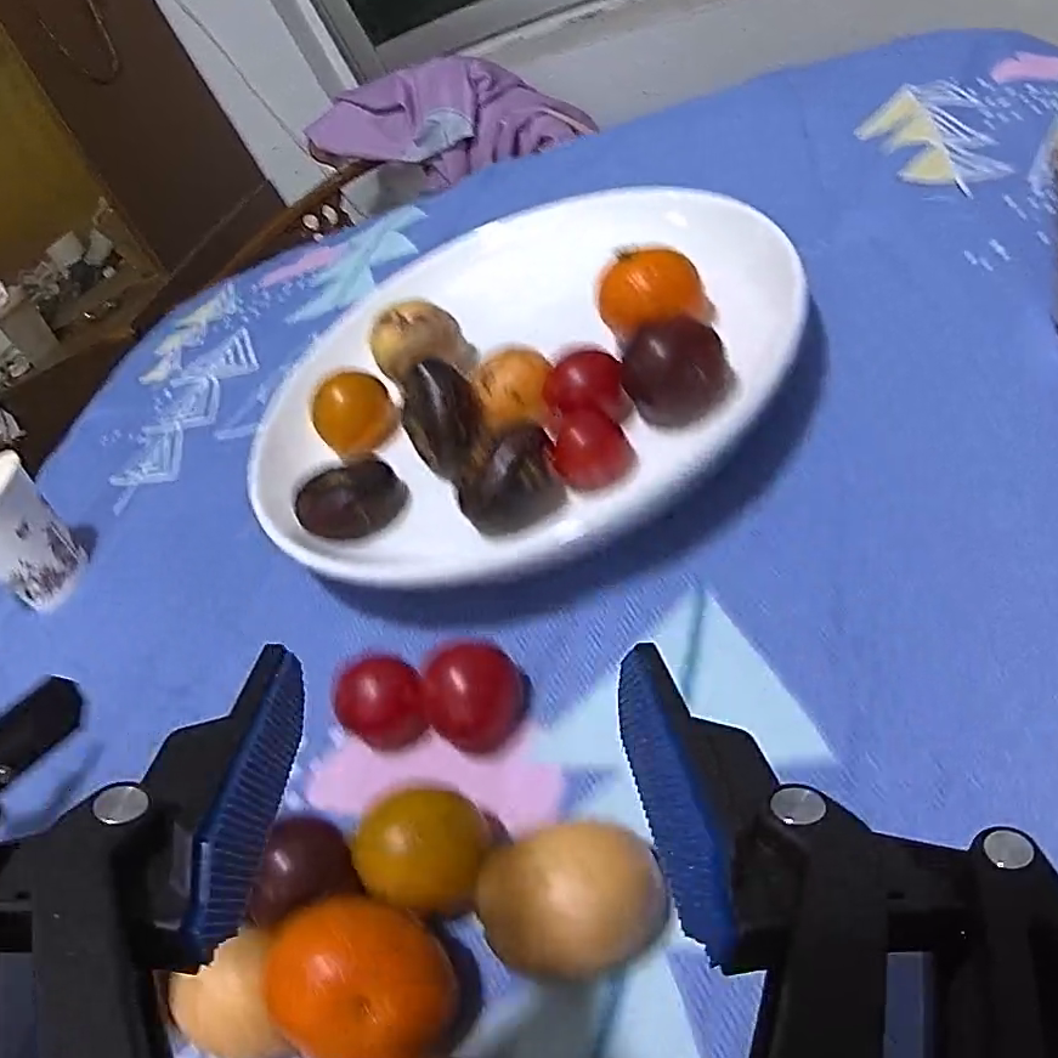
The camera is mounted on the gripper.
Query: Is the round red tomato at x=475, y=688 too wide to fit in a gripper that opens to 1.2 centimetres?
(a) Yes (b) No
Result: (a)
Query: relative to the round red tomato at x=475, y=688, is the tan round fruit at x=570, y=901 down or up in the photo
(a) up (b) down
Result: (b)
